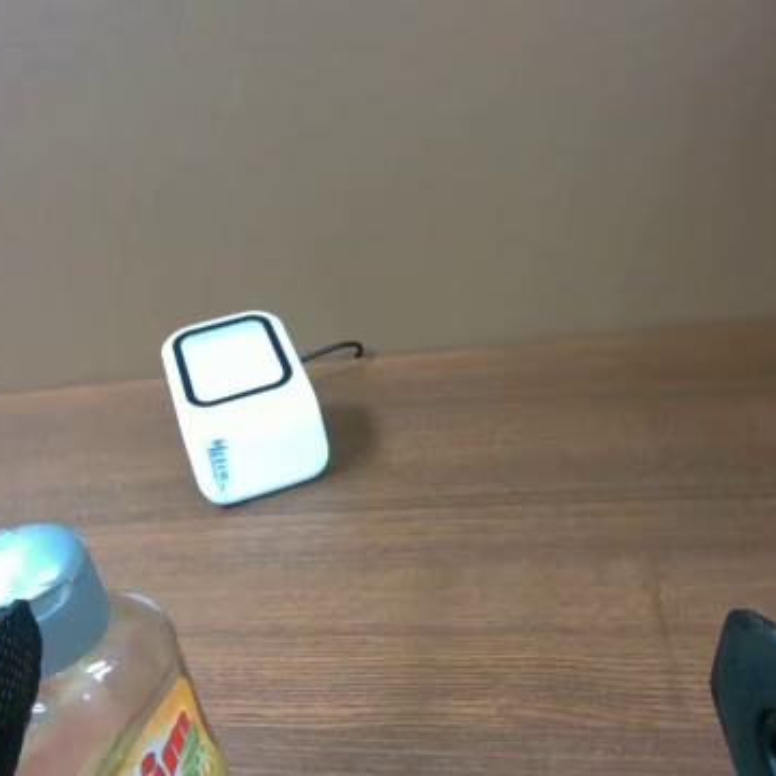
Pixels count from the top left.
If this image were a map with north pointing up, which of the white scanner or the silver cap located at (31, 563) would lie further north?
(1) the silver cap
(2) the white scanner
2
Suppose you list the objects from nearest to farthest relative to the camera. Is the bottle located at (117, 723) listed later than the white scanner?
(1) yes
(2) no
2
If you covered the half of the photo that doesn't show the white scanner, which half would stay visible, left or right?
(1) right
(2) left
2
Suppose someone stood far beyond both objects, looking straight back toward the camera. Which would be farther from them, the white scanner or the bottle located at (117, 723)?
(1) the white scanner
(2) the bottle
2
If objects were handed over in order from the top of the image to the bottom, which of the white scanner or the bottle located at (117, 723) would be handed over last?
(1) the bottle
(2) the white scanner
1
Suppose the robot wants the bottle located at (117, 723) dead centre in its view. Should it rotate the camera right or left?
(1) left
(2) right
1
